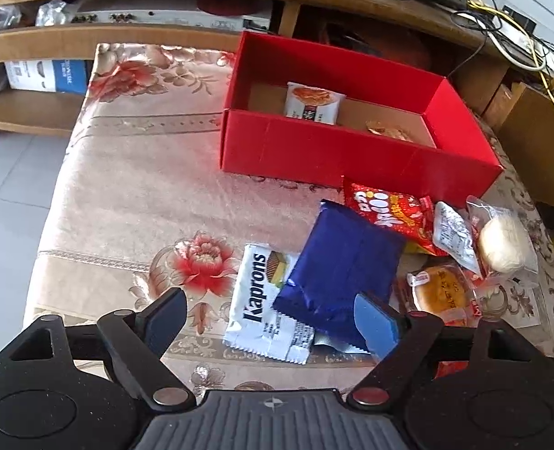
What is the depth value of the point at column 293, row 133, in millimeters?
270 millimeters
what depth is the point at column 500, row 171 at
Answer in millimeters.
293 millimeters
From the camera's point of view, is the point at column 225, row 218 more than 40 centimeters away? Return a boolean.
false
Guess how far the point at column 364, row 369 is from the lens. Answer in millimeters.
224 millimeters
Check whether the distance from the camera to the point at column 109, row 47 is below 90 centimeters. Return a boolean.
true
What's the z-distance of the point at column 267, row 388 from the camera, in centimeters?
20.5 centimeters
